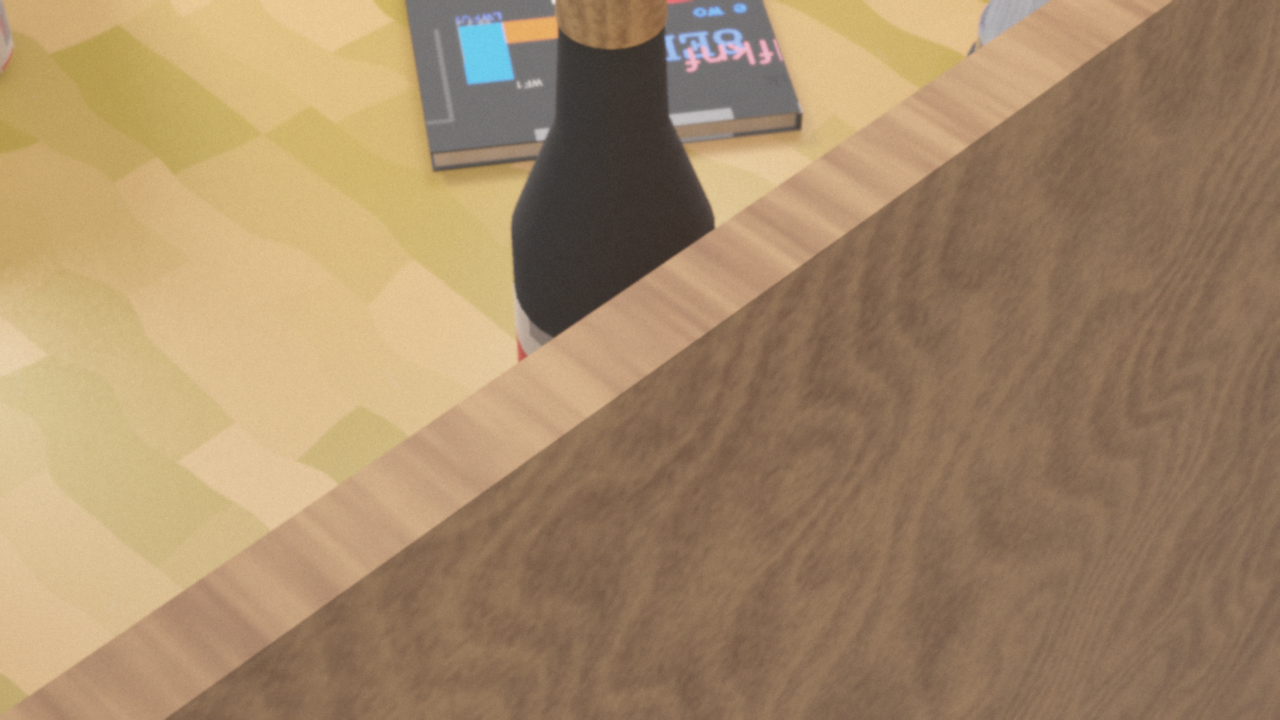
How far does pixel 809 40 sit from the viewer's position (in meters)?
0.905

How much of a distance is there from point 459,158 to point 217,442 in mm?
166

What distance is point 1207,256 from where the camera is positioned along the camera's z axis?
0.610m

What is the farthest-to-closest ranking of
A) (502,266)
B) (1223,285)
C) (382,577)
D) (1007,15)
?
(502,266) > (1007,15) > (1223,285) > (382,577)

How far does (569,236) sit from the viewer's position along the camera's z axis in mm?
597

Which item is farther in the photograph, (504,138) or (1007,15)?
(504,138)

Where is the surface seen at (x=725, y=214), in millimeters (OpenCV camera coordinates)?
(33, -57, 829)

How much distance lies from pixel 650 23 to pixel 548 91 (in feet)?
1.024

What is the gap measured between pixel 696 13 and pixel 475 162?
0.124 meters

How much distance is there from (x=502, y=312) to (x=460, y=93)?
0.387ft

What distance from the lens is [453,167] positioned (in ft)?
2.777

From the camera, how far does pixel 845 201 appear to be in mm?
450

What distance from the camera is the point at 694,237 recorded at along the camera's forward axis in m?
0.607

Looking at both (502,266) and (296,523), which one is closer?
(296,523)

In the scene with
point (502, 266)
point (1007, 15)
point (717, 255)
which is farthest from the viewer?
point (502, 266)

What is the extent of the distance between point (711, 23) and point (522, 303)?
30.4 cm

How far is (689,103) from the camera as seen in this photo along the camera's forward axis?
2.821 feet

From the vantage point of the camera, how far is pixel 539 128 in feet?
2.785

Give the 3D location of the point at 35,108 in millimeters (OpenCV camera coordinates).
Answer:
(-248, -103, 873)

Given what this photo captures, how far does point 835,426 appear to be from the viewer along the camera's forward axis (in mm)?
490

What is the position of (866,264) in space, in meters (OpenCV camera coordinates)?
(0.049, -0.021, 0.458)

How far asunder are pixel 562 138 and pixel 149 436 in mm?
238
